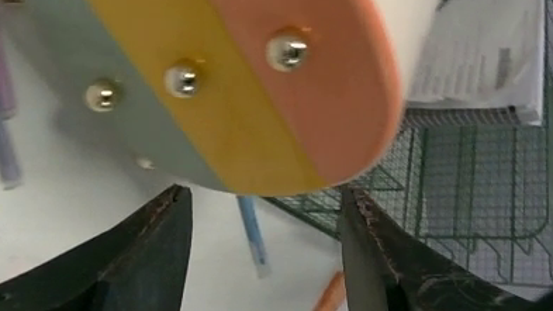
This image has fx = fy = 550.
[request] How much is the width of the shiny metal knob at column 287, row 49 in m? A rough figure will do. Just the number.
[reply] 0.02
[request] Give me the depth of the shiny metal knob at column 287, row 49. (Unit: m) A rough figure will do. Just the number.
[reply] 0.28
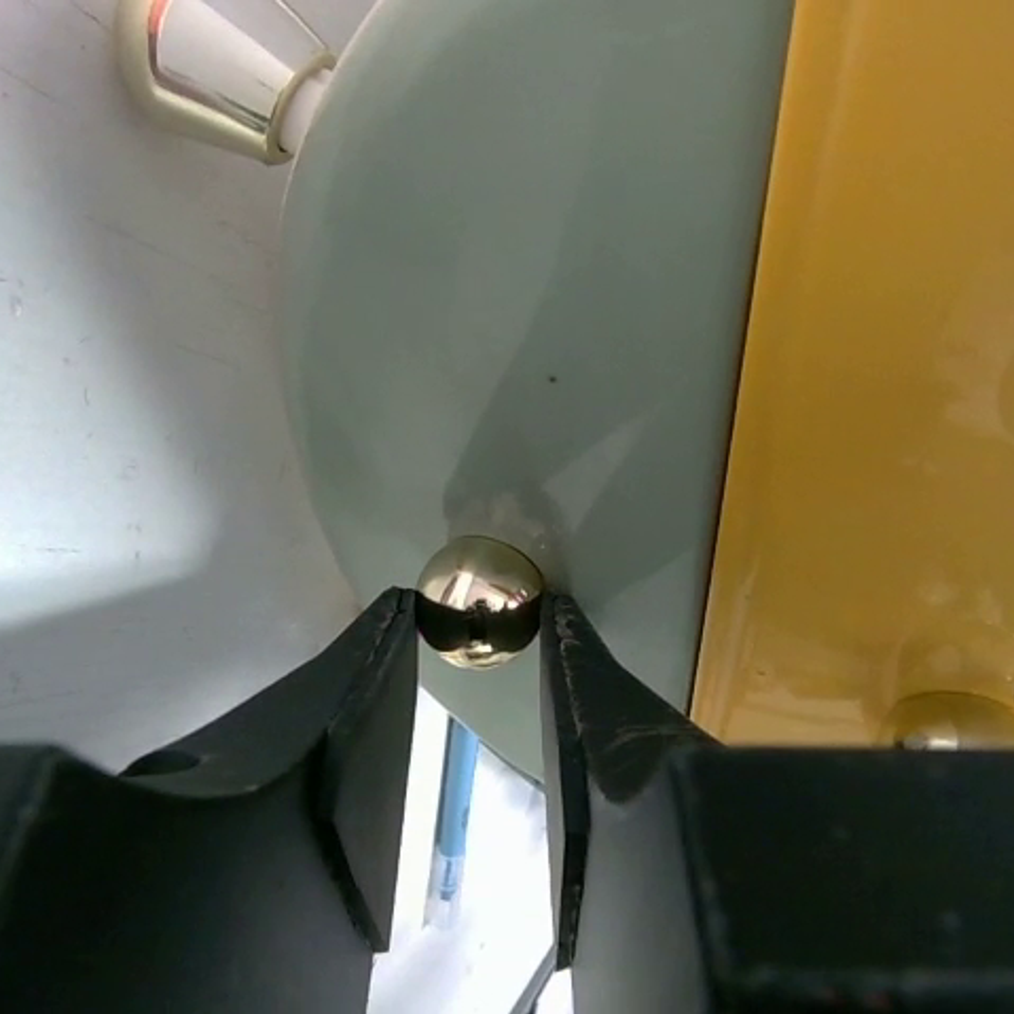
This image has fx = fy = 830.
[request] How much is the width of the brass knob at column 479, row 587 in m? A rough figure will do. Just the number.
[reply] 0.02
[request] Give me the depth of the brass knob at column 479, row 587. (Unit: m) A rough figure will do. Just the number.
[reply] 0.14
